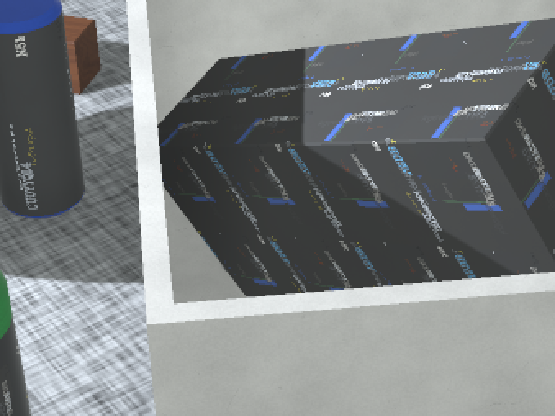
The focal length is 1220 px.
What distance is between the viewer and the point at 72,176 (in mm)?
735

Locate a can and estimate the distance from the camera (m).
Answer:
(28,100), 0.688 m

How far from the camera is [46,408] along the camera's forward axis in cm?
61.2

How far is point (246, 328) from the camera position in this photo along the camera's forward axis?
0.340 m

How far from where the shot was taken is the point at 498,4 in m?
0.739

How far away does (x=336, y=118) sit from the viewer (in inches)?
17.45

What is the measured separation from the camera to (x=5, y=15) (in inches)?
26.37
